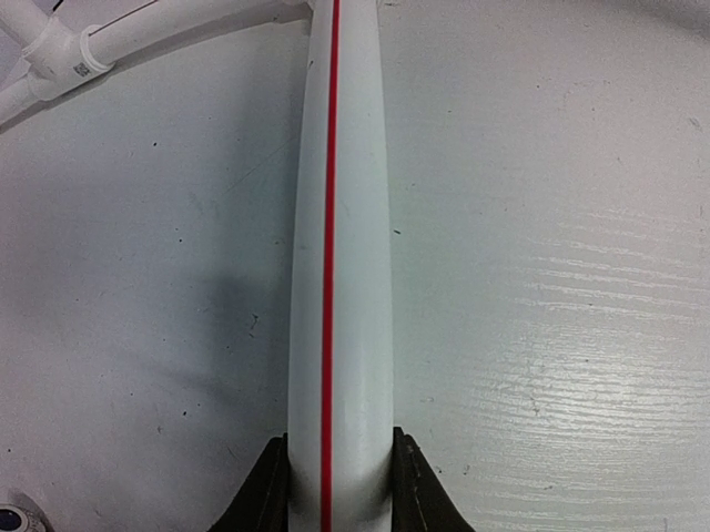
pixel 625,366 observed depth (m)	0.086
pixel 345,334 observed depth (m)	0.085
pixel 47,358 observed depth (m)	0.129
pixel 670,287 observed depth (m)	0.088
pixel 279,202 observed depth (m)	0.124
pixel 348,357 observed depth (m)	0.083
